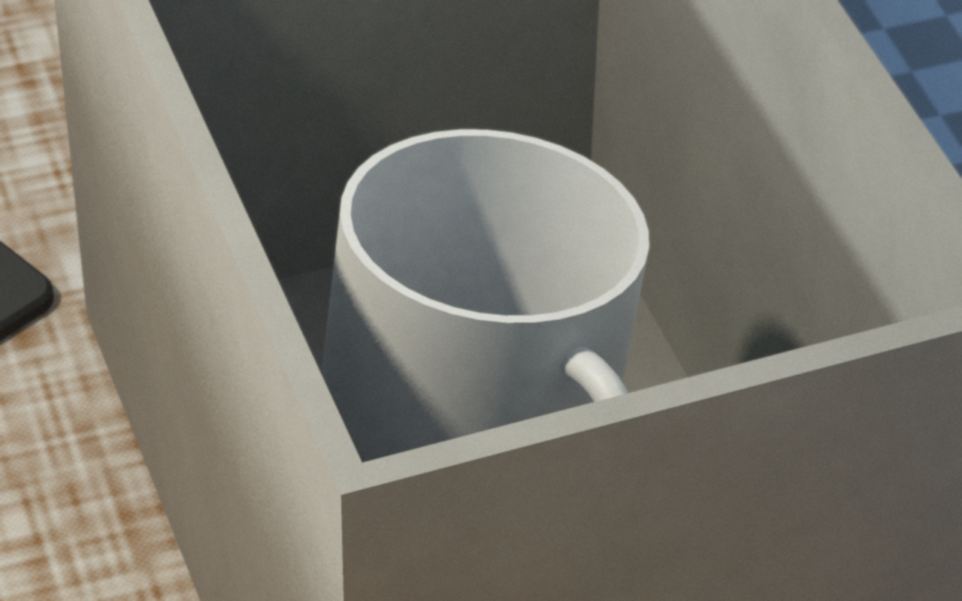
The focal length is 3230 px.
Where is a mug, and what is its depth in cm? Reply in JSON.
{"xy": [480, 257], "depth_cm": 101.2}
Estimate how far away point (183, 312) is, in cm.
97.1
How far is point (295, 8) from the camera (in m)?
1.09
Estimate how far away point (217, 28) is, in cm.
108.5
